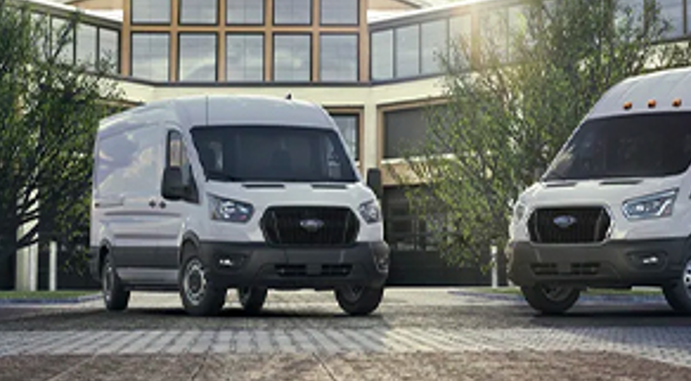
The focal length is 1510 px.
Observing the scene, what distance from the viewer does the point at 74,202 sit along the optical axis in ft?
97.4

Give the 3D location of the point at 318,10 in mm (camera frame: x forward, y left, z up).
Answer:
(58846, 1059, 7022)

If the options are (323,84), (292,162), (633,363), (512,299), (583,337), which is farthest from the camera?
(323,84)

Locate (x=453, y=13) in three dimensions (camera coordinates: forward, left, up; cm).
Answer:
(5334, -378, 625)

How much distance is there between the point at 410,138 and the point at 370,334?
124ft

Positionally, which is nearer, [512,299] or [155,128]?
[155,128]

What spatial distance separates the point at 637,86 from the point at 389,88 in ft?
117

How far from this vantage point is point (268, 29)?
5902 centimetres

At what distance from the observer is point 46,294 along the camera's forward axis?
28.7 metres

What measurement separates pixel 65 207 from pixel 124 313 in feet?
33.0

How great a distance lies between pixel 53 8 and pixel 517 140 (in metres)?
23.4

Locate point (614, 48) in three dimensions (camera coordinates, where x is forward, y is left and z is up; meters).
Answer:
(29.05, -5.09, 2.71)

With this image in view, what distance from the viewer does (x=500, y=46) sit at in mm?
32128

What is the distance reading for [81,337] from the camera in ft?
47.8

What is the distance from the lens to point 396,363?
1146 cm

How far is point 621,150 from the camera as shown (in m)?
18.1

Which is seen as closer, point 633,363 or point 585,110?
point 633,363

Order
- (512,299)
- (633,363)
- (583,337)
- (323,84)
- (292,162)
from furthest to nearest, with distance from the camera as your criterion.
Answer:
1. (323,84)
2. (512,299)
3. (292,162)
4. (583,337)
5. (633,363)

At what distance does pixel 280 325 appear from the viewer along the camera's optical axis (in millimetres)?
16524

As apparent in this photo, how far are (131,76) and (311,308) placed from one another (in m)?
35.2

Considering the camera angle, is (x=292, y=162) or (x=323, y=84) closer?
(x=292, y=162)

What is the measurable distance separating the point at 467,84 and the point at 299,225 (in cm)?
1390

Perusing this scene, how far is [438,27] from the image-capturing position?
176ft
